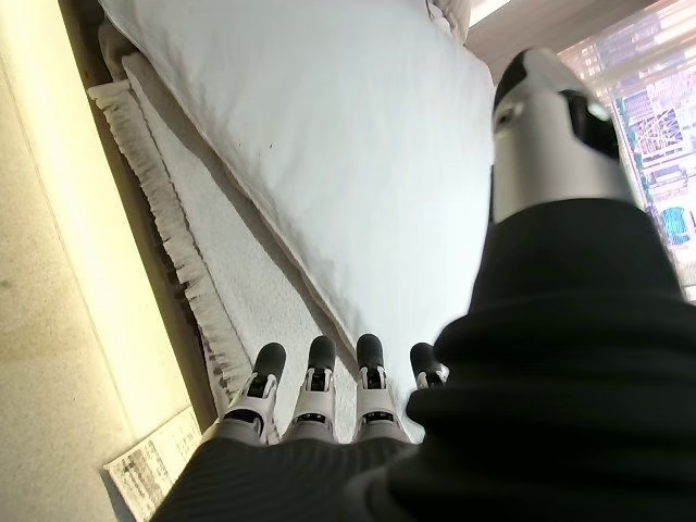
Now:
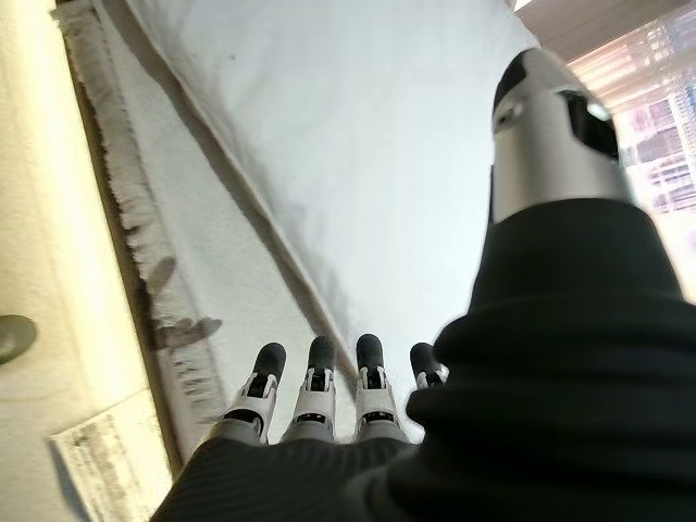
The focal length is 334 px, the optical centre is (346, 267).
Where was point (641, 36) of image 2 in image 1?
[576, 53]
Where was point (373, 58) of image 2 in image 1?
[375, 132]
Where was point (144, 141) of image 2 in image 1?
[191, 209]
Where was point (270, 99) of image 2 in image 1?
[301, 176]
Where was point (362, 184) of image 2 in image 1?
[373, 237]
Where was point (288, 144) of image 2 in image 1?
[317, 211]
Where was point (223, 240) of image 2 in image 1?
[261, 287]
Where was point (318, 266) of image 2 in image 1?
[344, 307]
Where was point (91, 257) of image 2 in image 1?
[121, 299]
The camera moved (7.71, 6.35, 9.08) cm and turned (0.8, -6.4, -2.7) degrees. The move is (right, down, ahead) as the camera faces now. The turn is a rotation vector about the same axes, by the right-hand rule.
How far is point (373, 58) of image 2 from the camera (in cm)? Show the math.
Same point in image 1: (375, 132)
Lens distortion: small
Corrected for the turn = (375, 132) rotated by (-0.8, 6.4, 2.7) degrees = (419, 138)
Parallax in y = 138 − 58 = 80 px
Pixels from centre = 138 − 267 = -129 px
Depth = (focal length × move down − pixels from centre × move ahead) / parallax = (334 × 6.35 − (-129) × 9.08) / 80 = (2120.9 − (-1171.32)) / 80 = 3292.22 / 80 = 41.2 cm
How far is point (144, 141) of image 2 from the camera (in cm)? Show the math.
Same point in image 1: (191, 209)
Lens distortion: small
Corrected for the turn = (191, 209) rotated by (-0.8, 6.4, 2.7) degrees = (237, 210)
Parallax in x = 237 − 144 = 93 px
Pixels from centre = 237 − 346 = -109 px
Depth = (focal length × move right − pixels from centre × move ahead) / parallax = (334 × 7.71 − (-109) × 9.08) / 93 = (2575.14 − (-989.72)) / 93 = 3564.86 / 93 = 38.3 cm
